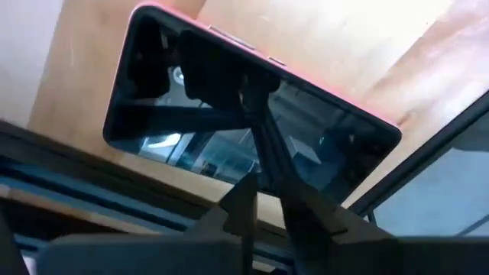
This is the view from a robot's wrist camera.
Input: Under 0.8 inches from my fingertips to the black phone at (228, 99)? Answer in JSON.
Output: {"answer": false}
